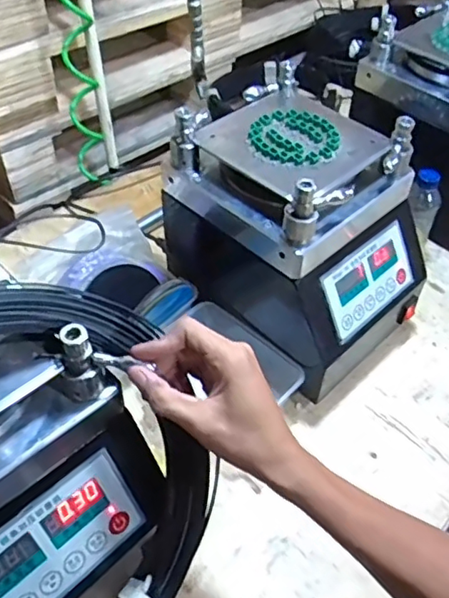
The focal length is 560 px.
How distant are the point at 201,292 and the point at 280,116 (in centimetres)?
25.2

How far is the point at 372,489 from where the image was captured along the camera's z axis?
0.662m

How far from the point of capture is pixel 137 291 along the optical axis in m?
0.736

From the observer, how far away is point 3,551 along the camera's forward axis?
1.421ft

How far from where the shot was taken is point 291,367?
688mm

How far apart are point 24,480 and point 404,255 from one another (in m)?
0.500

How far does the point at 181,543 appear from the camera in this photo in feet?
1.566

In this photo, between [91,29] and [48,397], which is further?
[91,29]

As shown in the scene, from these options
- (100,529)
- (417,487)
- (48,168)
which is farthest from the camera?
(48,168)

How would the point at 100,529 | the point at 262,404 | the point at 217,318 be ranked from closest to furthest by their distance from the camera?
1. the point at 262,404
2. the point at 100,529
3. the point at 217,318

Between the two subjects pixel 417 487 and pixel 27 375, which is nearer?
pixel 27 375

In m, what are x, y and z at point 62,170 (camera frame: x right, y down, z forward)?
(-0.307, -0.244, 1.084)

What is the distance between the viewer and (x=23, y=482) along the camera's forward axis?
45.7cm

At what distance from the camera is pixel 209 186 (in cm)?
64.7

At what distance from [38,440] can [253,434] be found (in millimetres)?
162

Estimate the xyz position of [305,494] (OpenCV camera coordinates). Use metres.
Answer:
(0.059, 0.141, 0.404)

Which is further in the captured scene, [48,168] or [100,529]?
[48,168]

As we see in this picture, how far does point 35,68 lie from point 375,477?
0.792m

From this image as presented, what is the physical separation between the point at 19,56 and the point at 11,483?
69.1 cm

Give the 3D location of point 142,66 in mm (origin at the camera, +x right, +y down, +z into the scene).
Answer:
(-157, -449, 1093)

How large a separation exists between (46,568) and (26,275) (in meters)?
0.348

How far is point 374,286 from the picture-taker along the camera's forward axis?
2.239 ft

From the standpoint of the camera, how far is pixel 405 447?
69.4 centimetres
